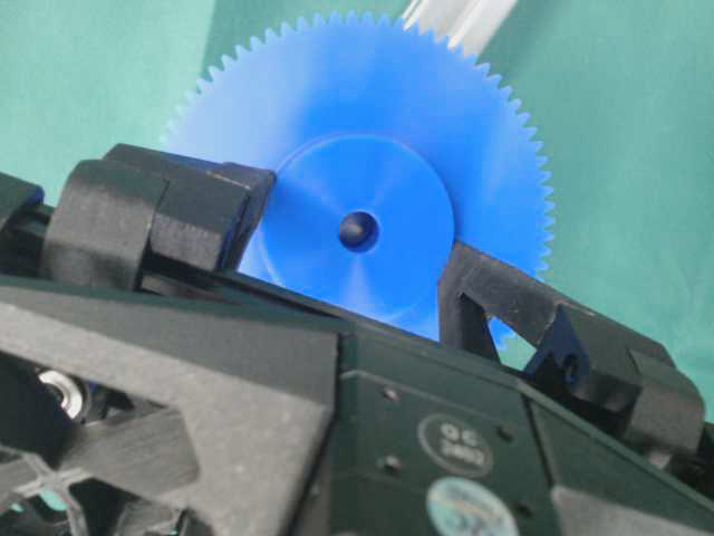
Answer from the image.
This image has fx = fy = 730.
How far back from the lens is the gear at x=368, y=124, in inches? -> 6.8
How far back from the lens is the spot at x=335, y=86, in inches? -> 6.7
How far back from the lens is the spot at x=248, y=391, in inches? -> 3.5
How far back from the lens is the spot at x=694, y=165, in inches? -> 11.8
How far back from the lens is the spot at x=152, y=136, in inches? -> 10.9
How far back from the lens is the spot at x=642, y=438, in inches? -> 5.0
